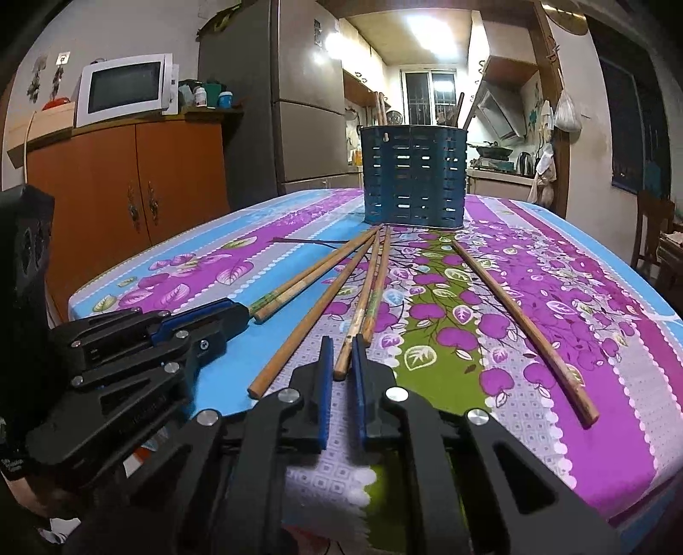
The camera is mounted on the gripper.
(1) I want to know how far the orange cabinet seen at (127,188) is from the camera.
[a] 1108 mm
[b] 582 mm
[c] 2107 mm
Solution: b
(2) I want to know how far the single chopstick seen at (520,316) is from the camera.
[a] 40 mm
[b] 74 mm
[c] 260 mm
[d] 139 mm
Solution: d
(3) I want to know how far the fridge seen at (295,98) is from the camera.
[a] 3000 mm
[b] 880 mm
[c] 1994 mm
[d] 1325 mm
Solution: b
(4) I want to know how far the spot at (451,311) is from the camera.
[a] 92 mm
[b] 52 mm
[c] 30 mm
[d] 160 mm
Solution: d
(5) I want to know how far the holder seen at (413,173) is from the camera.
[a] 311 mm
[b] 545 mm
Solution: a
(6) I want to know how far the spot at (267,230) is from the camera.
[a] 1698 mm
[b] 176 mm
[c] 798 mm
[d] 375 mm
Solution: d
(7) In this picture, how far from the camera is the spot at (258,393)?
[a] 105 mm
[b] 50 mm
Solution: a
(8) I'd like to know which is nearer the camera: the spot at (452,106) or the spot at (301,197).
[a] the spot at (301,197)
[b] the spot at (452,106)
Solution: a
